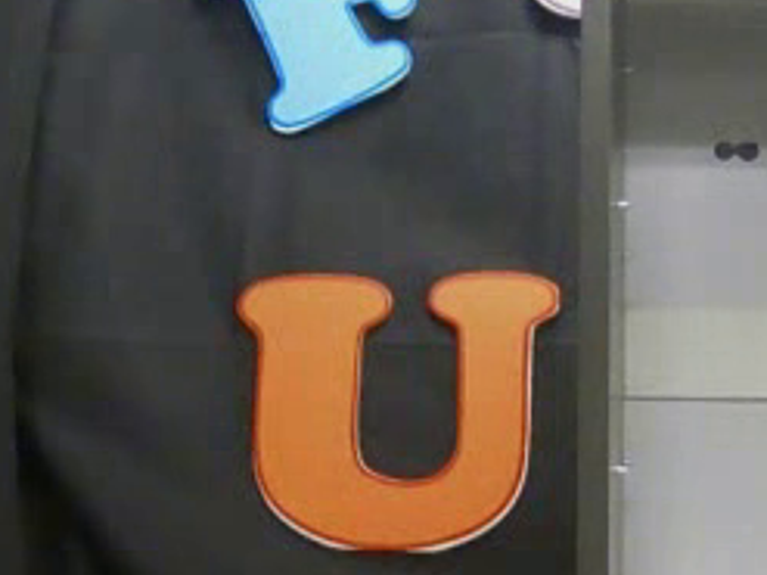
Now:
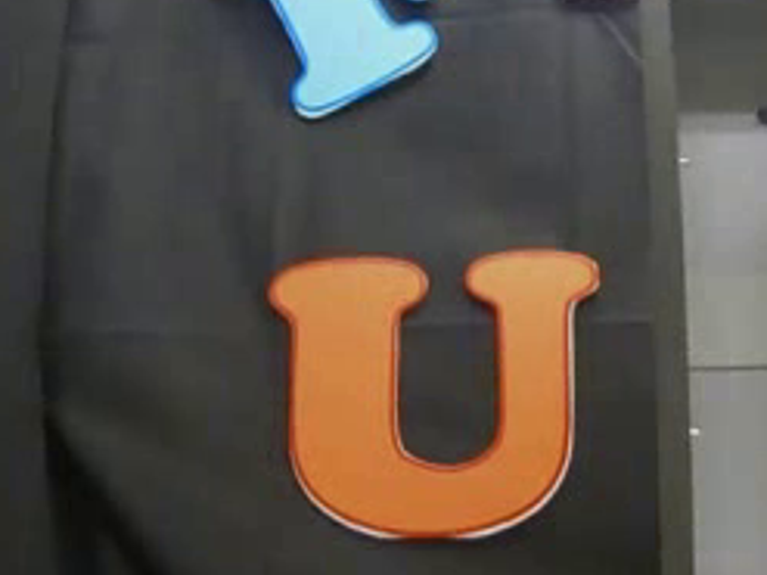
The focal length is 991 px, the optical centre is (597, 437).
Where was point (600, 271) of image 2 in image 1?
[561, 295]
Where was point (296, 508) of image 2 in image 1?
[258, 518]
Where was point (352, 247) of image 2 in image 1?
[320, 263]
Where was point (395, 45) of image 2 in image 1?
[371, 63]
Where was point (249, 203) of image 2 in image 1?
[223, 217]
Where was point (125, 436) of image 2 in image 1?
[94, 443]
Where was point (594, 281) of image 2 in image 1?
[555, 304]
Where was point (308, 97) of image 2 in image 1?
[284, 113]
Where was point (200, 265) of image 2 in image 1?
[172, 277]
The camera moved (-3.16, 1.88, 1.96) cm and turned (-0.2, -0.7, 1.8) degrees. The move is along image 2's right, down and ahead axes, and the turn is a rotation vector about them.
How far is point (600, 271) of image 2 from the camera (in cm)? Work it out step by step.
Match in image 1: (561, 295)
Lens distortion: too large to triangulate
Estimated depth ≈ 87.7 cm
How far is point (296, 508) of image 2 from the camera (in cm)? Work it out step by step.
Match in image 1: (258, 518)
Lens distortion: too large to triangulate
Estimated depth ≈ 86.1 cm
